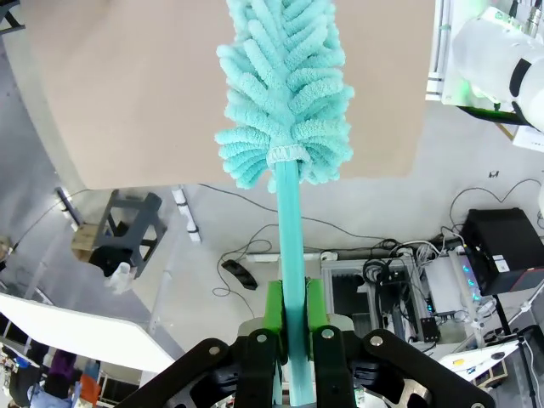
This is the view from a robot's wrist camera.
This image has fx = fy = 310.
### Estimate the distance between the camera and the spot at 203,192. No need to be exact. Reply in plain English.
The spot at 203,192 is at a depth of 1.7 meters.

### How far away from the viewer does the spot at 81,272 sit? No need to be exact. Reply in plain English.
Measured from the camera, the spot at 81,272 is 2.4 meters away.

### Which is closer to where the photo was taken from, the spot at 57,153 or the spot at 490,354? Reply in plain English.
Of the spot at 490,354 and the spot at 57,153, the one nearer the lens is the spot at 490,354.

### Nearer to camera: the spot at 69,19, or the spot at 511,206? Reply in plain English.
Looking at the spot at 69,19 and the spot at 511,206, what sits nearer the lens is the spot at 69,19.

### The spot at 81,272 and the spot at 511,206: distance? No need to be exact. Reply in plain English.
The spot at 81,272 and the spot at 511,206 sit about 3.4 meters from each other.

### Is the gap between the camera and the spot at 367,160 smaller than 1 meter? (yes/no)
Yes

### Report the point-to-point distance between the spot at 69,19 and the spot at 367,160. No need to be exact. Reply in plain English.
The direct distance between the spot at 69,19 and the spot at 367,160 works out to 0.5 meters.

